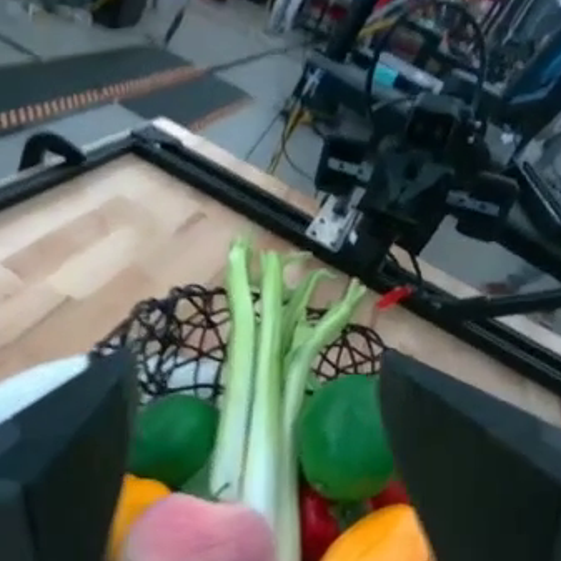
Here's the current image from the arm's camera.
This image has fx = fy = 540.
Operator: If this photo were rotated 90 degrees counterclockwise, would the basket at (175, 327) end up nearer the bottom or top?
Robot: Bottom
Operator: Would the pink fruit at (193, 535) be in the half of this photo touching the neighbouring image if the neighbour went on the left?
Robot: Yes
